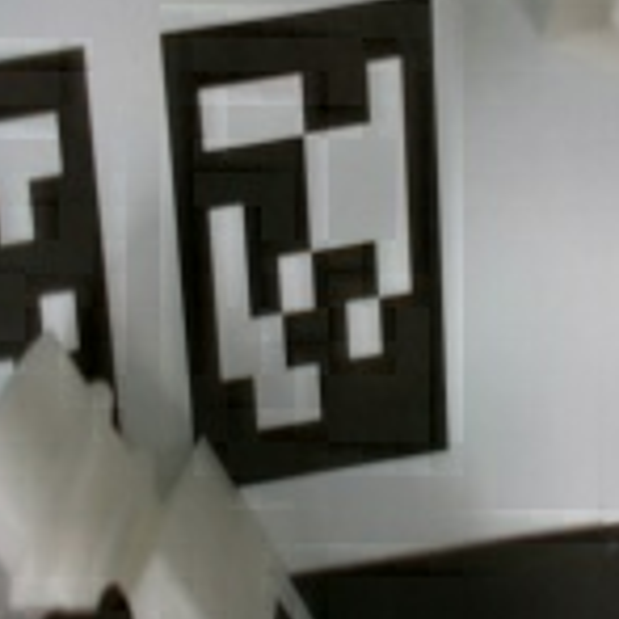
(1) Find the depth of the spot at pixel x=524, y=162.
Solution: 119 mm.
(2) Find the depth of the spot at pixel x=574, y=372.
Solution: 123 mm.
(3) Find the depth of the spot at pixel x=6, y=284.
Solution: 126 mm.
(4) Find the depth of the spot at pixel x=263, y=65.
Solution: 120 mm.
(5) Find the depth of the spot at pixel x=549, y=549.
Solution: 127 mm.
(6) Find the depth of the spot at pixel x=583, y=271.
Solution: 121 mm.
